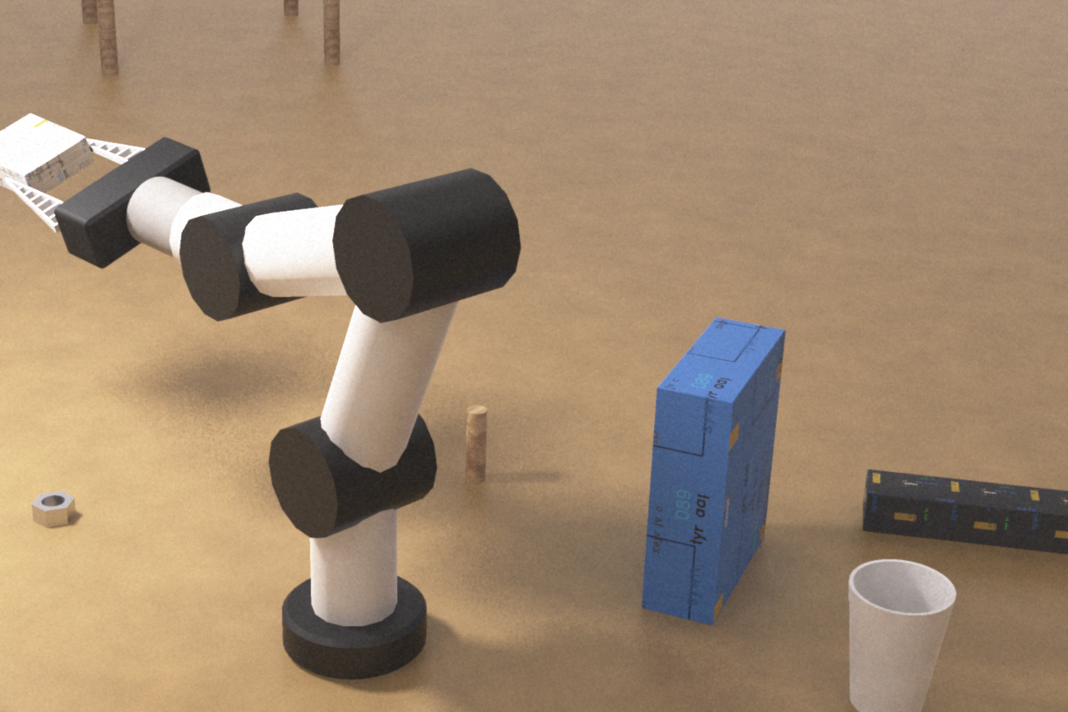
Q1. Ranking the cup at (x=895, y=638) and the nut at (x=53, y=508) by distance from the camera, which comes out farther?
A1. nut

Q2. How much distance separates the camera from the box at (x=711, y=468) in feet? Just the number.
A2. 4.4

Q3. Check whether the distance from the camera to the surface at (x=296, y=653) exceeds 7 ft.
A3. nope

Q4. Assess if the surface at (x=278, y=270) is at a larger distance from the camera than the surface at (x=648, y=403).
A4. nope

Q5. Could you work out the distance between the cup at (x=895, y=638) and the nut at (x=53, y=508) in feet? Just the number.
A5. 2.4

